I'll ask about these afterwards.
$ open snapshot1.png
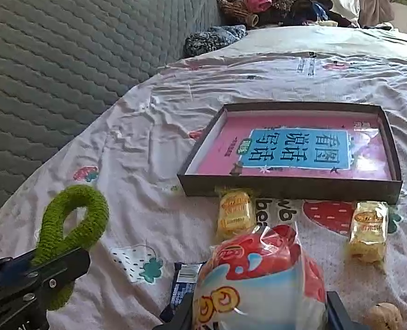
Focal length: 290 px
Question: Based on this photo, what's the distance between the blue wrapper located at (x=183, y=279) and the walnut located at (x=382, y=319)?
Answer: Straight line: 18.6cm.

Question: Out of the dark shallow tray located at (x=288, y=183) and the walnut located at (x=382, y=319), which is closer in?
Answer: The walnut sits closer.

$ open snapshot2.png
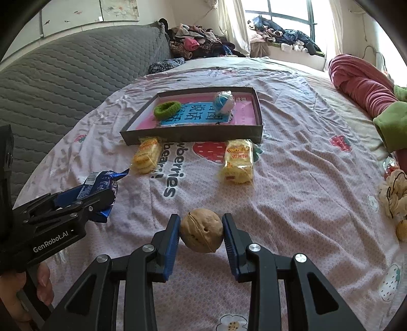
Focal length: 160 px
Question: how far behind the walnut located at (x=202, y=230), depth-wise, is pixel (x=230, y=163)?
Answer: The gap is 9.5cm.

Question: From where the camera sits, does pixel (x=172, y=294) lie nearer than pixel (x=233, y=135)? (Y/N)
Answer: Y

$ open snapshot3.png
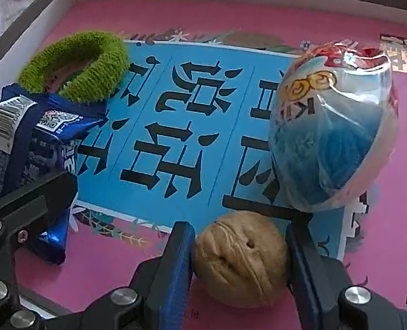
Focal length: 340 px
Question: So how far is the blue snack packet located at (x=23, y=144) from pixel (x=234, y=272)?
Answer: Just about 10.5cm.

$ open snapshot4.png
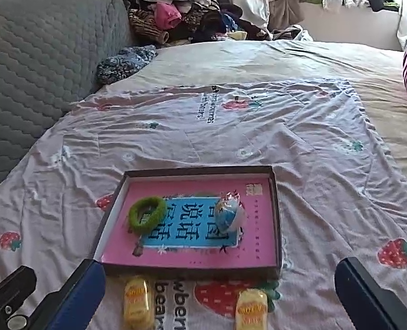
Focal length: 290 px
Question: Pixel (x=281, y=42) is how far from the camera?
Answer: Somewhere near 145.9cm.

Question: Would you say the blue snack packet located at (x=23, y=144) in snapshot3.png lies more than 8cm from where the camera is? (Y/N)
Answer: Y

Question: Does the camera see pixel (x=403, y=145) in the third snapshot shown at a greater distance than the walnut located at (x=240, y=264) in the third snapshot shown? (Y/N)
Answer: Y

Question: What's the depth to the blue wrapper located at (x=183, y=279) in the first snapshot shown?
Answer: Approximately 26.4cm.

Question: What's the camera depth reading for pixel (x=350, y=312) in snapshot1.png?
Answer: That's 19.6cm.

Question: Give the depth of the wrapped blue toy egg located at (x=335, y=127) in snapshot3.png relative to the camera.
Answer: Estimated at 10.1cm.

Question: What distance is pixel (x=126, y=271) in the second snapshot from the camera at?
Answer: The camera is 5.8cm from pixel (x=126, y=271) in the second snapshot.

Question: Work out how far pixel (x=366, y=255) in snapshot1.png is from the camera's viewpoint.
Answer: I'd estimate 22.7cm.

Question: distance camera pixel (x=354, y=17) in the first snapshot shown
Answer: That's 192.4cm.

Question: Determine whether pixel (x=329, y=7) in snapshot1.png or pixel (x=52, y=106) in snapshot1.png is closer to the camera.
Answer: Pretty sure it's pixel (x=52, y=106) in snapshot1.png.

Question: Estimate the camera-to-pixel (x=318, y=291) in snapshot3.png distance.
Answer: Close to 7.6cm.

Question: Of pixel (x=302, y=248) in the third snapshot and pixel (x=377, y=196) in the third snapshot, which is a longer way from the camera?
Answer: Pixel (x=377, y=196) in the third snapshot, I'd say.

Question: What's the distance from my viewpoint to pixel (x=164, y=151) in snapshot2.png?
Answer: Roughly 28.9cm.

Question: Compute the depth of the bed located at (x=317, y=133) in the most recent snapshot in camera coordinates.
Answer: That's 65.0cm.

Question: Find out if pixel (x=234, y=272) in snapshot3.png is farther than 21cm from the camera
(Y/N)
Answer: N

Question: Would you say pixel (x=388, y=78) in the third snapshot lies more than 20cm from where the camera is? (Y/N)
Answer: N

